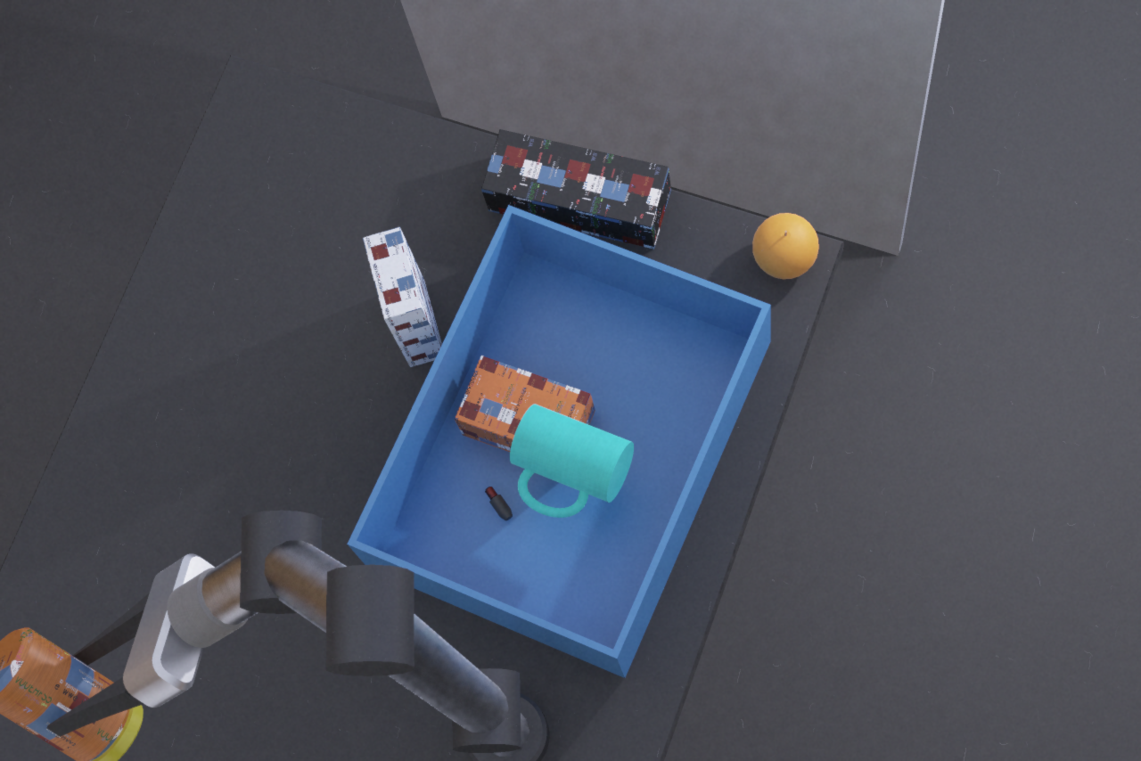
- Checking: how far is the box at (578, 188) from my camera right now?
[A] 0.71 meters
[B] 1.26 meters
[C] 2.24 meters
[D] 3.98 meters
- [C] 2.24 meters
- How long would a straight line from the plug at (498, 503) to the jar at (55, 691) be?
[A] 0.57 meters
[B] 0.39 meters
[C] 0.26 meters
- [A] 0.57 meters
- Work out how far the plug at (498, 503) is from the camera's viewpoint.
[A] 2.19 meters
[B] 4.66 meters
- [A] 2.19 meters
